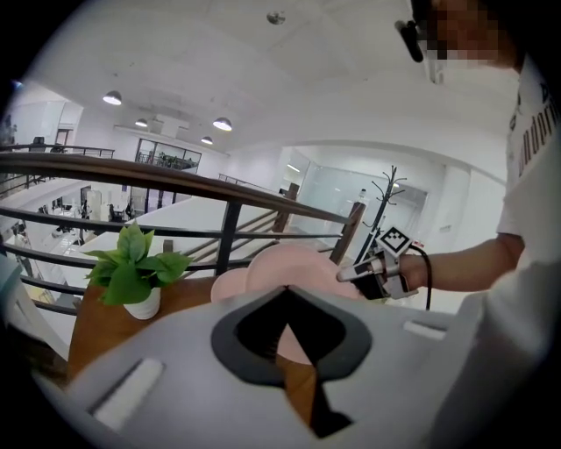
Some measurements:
Has point [293, 130] got more than 4 metres of space between it and the camera? (yes/no)

no

Which one is deeper in the image, point [294, 175] or point [346, 117]?

point [294, 175]

camera to point [281, 127] distance pls

2.78 metres

